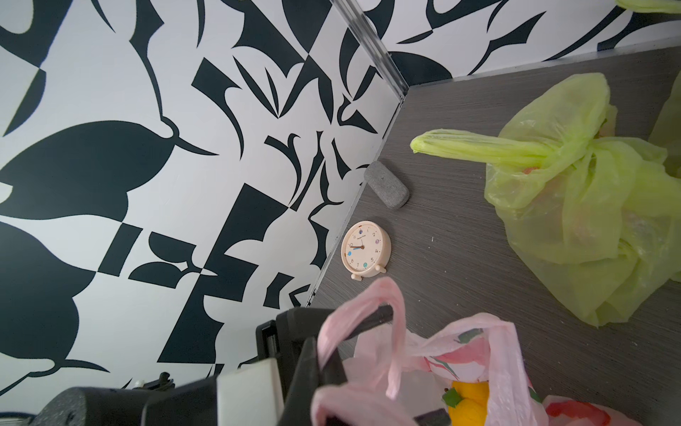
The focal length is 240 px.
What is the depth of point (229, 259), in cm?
57.7
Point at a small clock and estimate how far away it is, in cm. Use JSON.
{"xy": [365, 255], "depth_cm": 56.3}
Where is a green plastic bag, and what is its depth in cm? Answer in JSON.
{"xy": [582, 192], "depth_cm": 22.3}
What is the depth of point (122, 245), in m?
0.446
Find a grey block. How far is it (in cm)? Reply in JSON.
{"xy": [384, 182], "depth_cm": 59.4}
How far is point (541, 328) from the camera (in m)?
0.339
